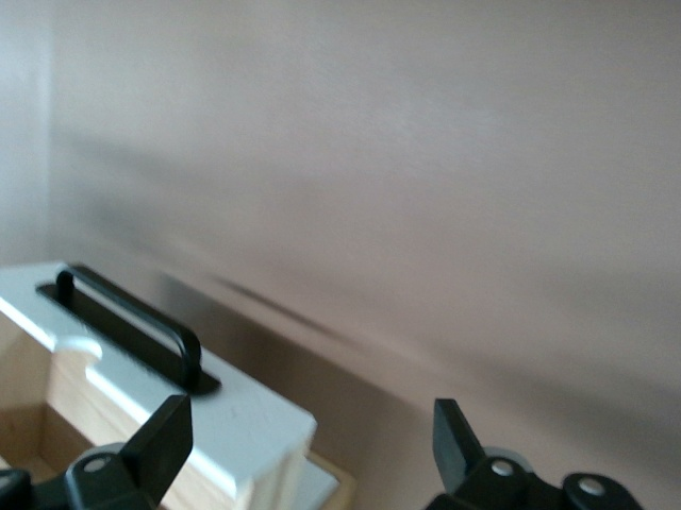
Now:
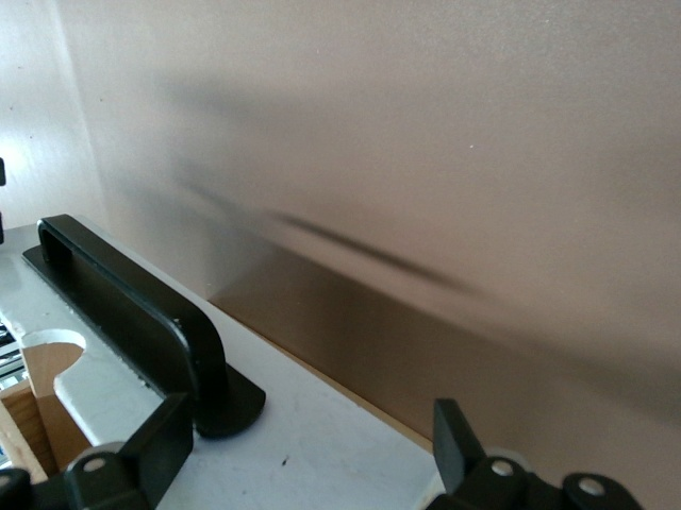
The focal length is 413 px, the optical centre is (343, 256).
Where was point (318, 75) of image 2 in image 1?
[264, 196]
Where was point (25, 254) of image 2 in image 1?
[34, 288]
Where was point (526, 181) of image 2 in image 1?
[377, 278]
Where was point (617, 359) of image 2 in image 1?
[419, 382]
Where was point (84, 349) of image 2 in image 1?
[92, 355]
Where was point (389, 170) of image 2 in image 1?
[303, 261]
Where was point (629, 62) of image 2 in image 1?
[422, 228]
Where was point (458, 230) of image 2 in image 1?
[340, 301]
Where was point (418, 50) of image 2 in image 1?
[326, 197]
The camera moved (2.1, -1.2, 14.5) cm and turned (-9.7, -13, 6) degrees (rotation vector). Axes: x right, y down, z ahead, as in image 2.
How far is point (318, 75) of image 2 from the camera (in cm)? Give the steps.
Match in image 1: (264, 196)
Lens distortion: small
Without the rotation = (264, 196) rotated by (9.7, 13, -6) degrees = (348, 128)
Shift in y = 128 - 75 = 53 px
Pixels from centre = 128 - 256 = -128 px
Depth = (focal length · move down - pixels from centre · move ahead) / shift = (413 · (-1.2) - (-128) · 14.5) / 53 = (-495.6 - (-1856)) / 53 = 1360.4 / 53 = 25.7 cm
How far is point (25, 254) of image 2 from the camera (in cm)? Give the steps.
Match in image 1: (34, 288)
Lens distortion: small
Without the rotation = (34, 288) rotated by (9.7, 13, -6) degrees = (162, 242)
Shift in x = 162 - 25 = 137 px
Pixels from centre = 162 - 343 = -181 px
Depth = (focal length · move right - pixels from centre · move ahead) / shift = (413 · 2.1 - (-181) · 14.5) / 137 = (867.3 - (-2624.5)) / 137 = 3491.8 / 137 = 25.5 cm
